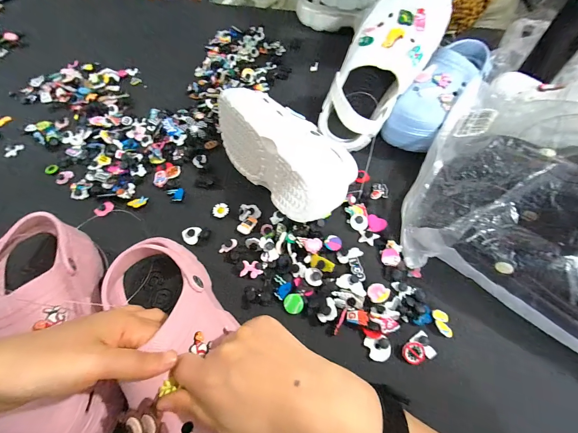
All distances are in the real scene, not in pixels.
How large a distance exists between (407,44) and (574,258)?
1.008 ft

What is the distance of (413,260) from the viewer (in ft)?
1.17

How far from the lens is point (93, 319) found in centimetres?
20.0

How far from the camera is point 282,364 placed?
19.4 centimetres

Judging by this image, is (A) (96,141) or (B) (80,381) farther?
(A) (96,141)

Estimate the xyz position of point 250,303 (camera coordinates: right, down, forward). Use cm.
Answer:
(-5.0, 11.2, 34.5)

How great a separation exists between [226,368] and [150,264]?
17.0 cm

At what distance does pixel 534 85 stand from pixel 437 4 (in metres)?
0.21

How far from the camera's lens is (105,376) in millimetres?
177

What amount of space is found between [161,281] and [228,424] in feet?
0.58

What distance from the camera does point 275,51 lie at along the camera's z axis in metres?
0.65

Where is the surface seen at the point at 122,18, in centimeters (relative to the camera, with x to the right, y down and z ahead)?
(-61.0, -72.8, 96.6)

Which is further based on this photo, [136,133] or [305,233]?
[136,133]

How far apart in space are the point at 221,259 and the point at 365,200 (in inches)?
9.28

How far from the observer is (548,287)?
283 mm

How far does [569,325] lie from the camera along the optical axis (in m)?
0.29

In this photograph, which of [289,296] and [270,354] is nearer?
[270,354]

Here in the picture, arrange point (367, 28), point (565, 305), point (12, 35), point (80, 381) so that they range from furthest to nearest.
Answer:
point (12, 35) > point (367, 28) > point (565, 305) > point (80, 381)

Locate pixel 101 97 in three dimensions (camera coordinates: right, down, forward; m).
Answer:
(-0.396, -0.252, 0.555)

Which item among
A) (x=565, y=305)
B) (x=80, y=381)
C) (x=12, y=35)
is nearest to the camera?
(x=80, y=381)

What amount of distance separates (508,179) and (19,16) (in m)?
1.27

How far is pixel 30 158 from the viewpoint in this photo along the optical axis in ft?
1.59

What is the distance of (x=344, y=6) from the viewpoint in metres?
0.58
